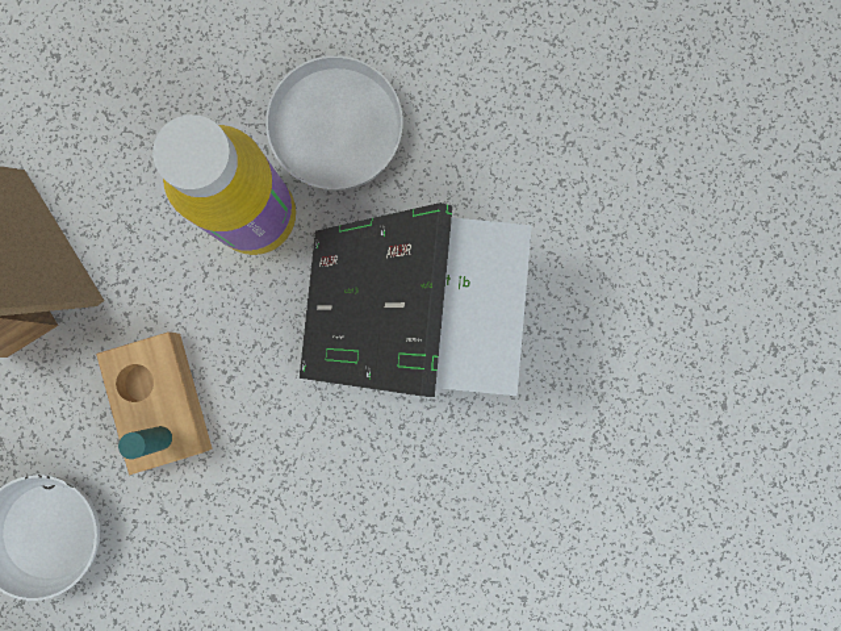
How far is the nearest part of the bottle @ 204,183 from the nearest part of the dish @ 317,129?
0.5 centimetres
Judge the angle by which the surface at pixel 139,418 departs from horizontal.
0 degrees
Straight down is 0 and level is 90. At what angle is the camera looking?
4 degrees
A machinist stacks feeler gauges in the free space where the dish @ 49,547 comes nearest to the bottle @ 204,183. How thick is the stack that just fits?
14.4 centimetres
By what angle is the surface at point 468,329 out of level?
0 degrees
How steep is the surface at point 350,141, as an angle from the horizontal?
0 degrees
